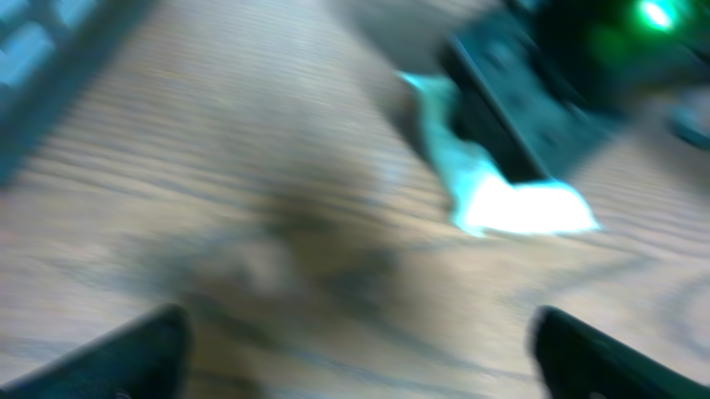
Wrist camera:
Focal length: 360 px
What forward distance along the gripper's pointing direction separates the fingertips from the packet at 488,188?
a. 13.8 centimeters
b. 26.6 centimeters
a

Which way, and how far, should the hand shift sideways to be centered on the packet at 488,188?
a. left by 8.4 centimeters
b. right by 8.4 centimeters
b

